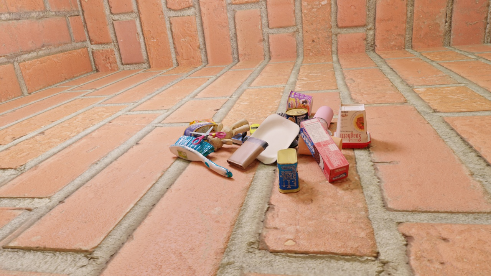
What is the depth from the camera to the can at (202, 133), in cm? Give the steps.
Edge pixels: (192, 142), (217, 125)
Real size across the view ≈ 11.2 cm
Size in pixels = √((217 − 192)² + (142 − 125)²) = 30 px
Focal length ≈ 350 px
Distance from the camera = focal length × real size ÷ size in pixels = 350 × 11.2 ÷ 30 = 130.7 cm
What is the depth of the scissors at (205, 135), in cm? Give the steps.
Edge pixels: (192, 142), (225, 133)
Real size across the view ≈ 11.5 cm
Size in pixels = √((225 − 192)² + (142 − 133)²) = 34 px
Distance from the camera = focal length × real size ÷ size in pixels = 350 × 11.5 ÷ 34 = 118.4 cm
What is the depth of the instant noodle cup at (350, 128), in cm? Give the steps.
Edge pixels: (352, 104), (352, 148)
Real size across the view ≈ 14.2 cm
Size in pixels = 148 − 104 = 44 px
Distance from the camera = focal length × real size ÷ size in pixels = 350 × 14.2 ÷ 44 = 113.0 cm
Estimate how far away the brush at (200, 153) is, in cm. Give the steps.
Edge pixels: (169, 147), (232, 173)
Real size across the view ≈ 21.8 cm
Size in pixels = √((232 − 169)² + (173 − 147)²) = 68 px
Distance from the camera = focal length × real size ÷ size in pixels = 350 × 21.8 ÷ 68 = 112.2 cm
